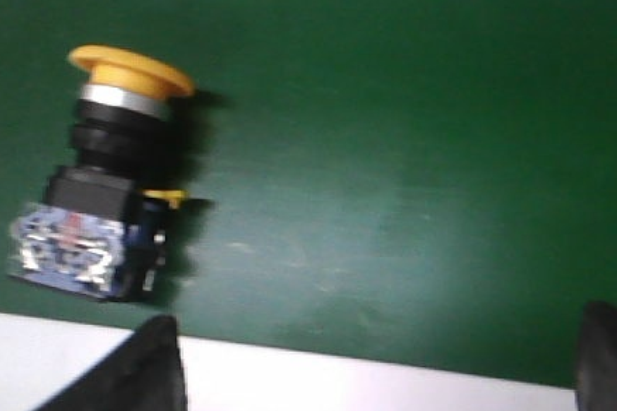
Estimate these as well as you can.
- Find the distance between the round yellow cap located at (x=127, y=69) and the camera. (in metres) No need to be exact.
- The round yellow cap located at (x=127, y=69) sits about 0.22 metres away.
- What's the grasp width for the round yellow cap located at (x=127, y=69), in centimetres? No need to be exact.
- Approximately 1 centimetre.
